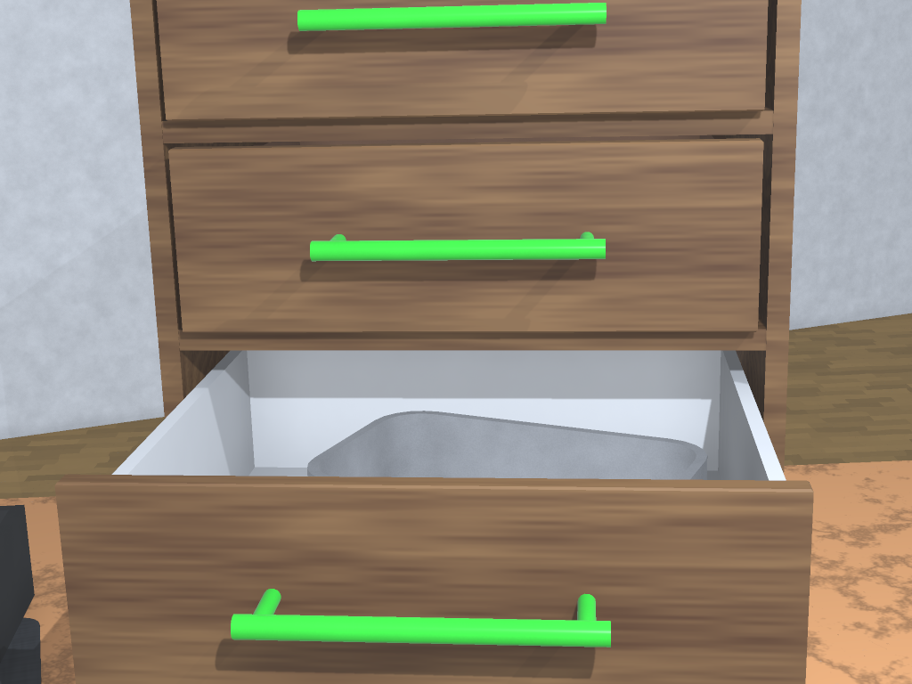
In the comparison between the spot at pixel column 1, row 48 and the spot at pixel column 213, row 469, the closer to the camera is the spot at pixel column 213, row 469.
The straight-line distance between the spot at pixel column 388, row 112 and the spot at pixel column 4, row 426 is 3509 mm.
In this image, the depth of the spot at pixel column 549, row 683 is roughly 614 mm.
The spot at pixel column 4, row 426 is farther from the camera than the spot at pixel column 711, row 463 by 3103 mm.
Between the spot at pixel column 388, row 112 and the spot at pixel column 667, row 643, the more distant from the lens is the spot at pixel column 388, row 112.
